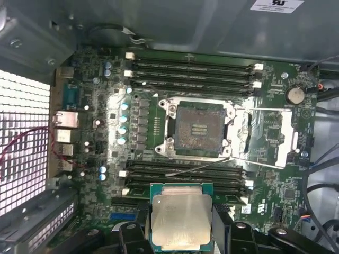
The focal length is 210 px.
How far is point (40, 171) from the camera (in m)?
0.211
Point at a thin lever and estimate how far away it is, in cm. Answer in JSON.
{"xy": [197, 168], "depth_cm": 25.9}
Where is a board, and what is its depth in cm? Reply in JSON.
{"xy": [96, 95], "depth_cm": 25.6}
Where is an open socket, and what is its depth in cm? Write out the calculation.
Location: (198, 128)
Endpoints: (224, 157), (229, 101)
Size in the image = √((229 − 224)² + (157 − 101)²) = 56 px
Real size ≈ 7.0 cm
Distance from the camera = focal length × real size / size in the image = 210 × 7.0 / 56 = 26.2 cm
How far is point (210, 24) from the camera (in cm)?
18.3
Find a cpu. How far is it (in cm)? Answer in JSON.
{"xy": [181, 216], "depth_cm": 14.4}
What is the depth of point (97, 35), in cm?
22.4
